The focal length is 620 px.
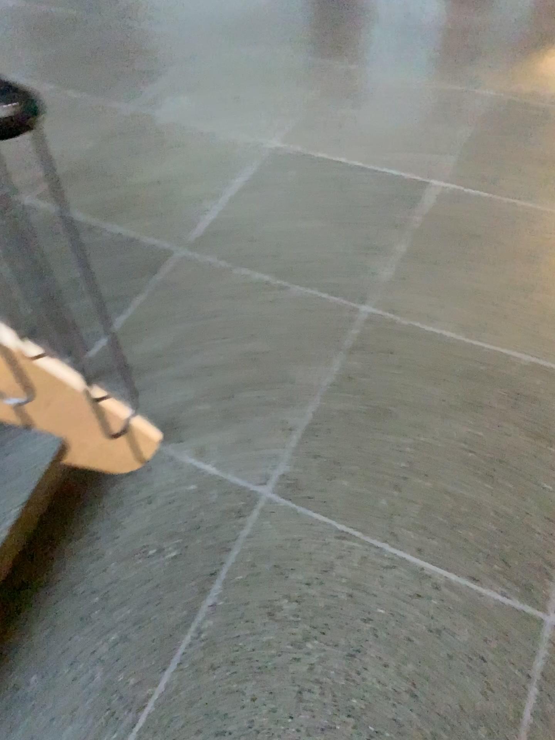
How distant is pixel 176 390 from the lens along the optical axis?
5.67 ft

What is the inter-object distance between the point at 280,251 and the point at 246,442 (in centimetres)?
75

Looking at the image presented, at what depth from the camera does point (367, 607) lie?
1341 millimetres

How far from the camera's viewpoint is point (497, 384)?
1.70m

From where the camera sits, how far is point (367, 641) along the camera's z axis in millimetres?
1297

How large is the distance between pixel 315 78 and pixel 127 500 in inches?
84.5

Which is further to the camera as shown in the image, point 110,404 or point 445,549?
point 110,404

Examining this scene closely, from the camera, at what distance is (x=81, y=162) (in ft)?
8.06

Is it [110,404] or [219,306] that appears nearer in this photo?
[110,404]

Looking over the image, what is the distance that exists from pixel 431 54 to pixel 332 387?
1988 mm

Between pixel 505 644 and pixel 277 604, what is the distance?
482mm

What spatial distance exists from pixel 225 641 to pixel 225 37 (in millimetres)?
2845

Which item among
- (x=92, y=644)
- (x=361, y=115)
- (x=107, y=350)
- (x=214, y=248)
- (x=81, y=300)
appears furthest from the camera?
(x=361, y=115)

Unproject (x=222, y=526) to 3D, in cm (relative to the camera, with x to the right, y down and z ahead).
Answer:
(-13, 39, 147)

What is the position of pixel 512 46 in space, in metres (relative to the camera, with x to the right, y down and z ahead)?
(1.10, -1.48, 2.90)

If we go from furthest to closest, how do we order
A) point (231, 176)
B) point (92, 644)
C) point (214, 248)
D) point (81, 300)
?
point (231, 176), point (214, 248), point (81, 300), point (92, 644)

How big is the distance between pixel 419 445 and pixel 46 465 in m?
0.92

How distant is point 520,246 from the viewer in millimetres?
2051

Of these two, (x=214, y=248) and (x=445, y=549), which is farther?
(x=214, y=248)

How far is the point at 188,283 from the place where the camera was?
2.00 metres

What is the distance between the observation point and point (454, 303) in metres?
1.90

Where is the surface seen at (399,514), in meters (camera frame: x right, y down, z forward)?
(0.29, 0.36, 1.47)

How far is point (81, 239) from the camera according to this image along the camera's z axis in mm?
2133
